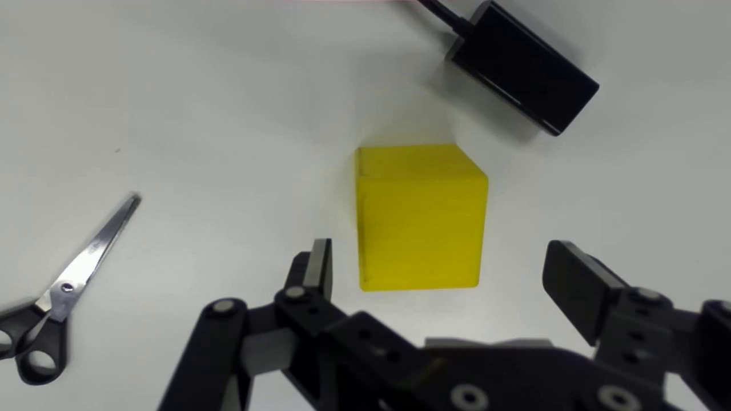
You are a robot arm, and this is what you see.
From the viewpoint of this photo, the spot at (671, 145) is 193 mm away.
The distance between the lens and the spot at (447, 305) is 227 mm.
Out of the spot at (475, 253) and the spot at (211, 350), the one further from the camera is the spot at (475, 253).
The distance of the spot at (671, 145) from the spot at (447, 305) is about 139 mm.
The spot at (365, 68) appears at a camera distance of 176 mm.
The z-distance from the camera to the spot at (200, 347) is 92 mm.
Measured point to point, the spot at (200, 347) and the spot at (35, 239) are 177 mm apart.
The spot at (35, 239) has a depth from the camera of 207 mm.
